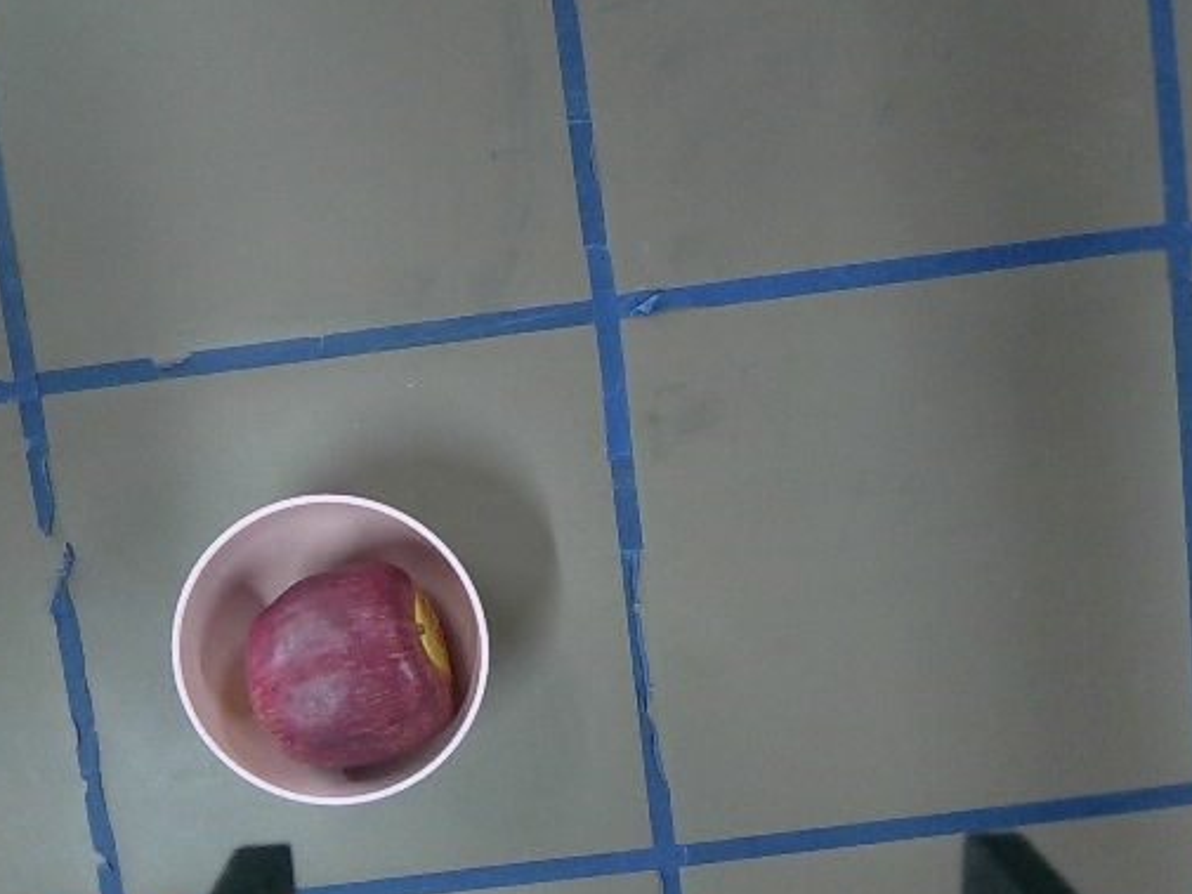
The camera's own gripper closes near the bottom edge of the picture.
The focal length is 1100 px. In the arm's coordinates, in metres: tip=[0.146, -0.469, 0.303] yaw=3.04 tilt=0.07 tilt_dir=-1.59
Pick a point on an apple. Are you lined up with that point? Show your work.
Apple: pixel (350, 668)
Going straight down, the gripper lands at: (580, 580)
Offset right in the picture ~ -0.085 m
Offset up in the picture ~ -0.021 m
Picture right, in the arm's axes = (cos(yaw), sin(yaw)) = (cos(3.04), sin(3.04)) = (-0.995, 0.101)
Picture up, in the arm's axes = (-sin(yaw), cos(yaw)) = (-0.101, -0.995)
Move = offset right * picture right + offset up * picture up = -0.085 * (-0.995, 0.101) + (-0.021) * (-0.101, -0.995) = (0.087, 0.012) m
Target = tip + move = (0.146, -0.469) + (0.087, 0.012) = (0.233, -0.457) m
Length of the move = sqrt(0.087**2 + 0.012**2) = 0.088 m
Lined up (within 0.02 m)? 0.088 >= 0.02, so no
